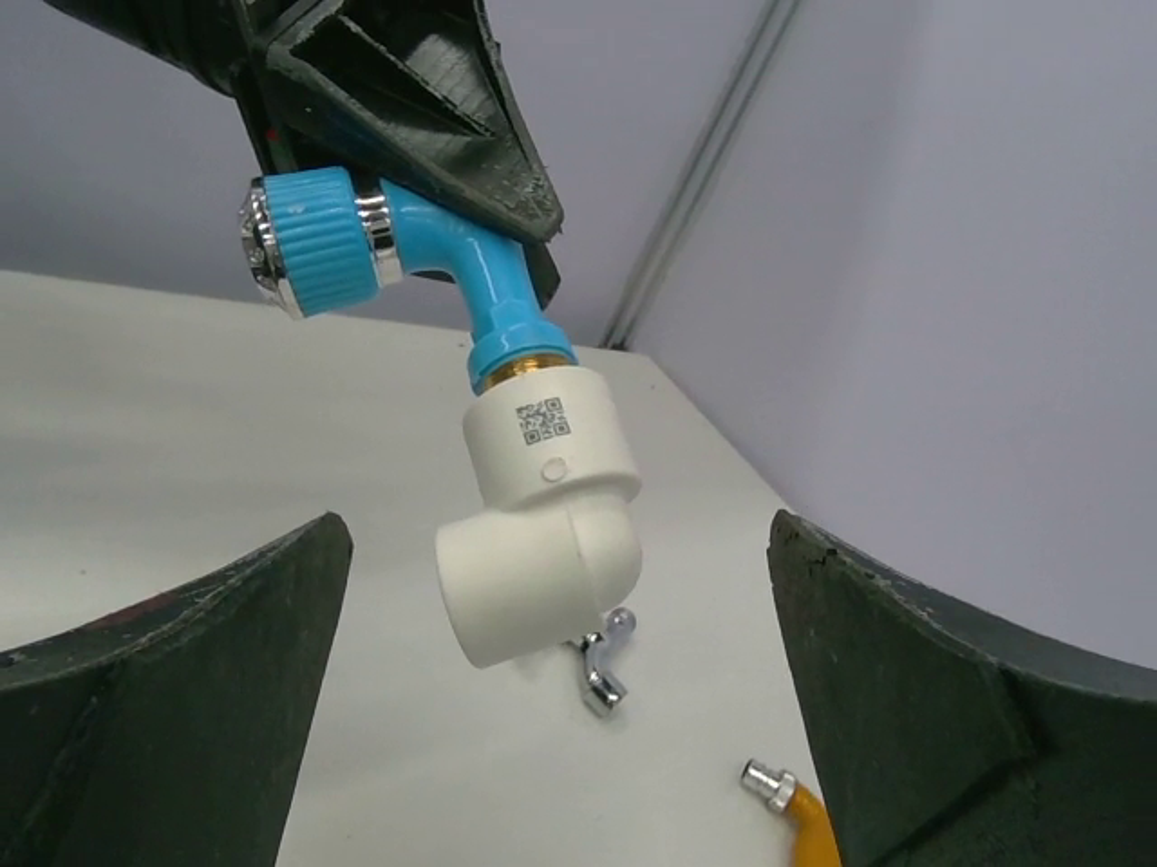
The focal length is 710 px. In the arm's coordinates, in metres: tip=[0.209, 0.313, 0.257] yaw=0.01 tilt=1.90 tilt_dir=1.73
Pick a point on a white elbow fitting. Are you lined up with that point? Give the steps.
White elbow fitting: pixel (532, 569)
Spot straight below the gripper: (560, 535)
Error right in the image: about -0.003 m
Error up in the image: about -0.005 m
Image right, in the arm's axes = (cos(yaw), sin(yaw)) = (cos(0.01), sin(0.01)) = (1.000, 0.010)
Image up, in the arm's axes = (-sin(yaw), cos(yaw)) = (-0.010, 1.000)
Move = error right * image right + error up * image up = -0.003 * (1.000, 0.010) + (-0.005) * (-0.010, 1.000) = (-0.003, -0.005) m
New position = tip + move = (0.209, 0.313) + (-0.003, -0.005) = (0.206, 0.308) m
Length of the move = sqrt((-0.003)^2 + (-0.005)^2) = 0.006 m
Lined up (within 0.02 m)? 0.006 < 0.02, so yes
